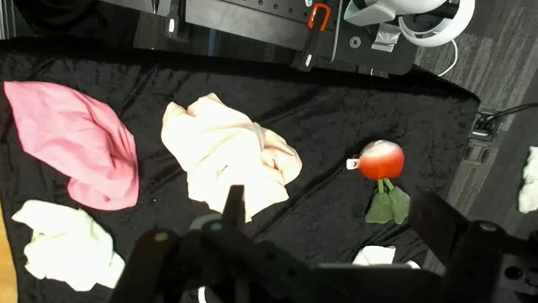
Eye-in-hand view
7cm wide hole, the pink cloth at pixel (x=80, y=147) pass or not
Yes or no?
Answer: no
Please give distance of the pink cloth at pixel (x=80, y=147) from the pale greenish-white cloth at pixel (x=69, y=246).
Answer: Between the pink cloth at pixel (x=80, y=147) and the pale greenish-white cloth at pixel (x=69, y=246), the distance is 23.0cm.
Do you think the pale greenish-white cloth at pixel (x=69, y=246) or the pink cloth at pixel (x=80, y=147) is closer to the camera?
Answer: For the pale greenish-white cloth at pixel (x=69, y=246) versus the pink cloth at pixel (x=80, y=147), closer to the camera is the pink cloth.
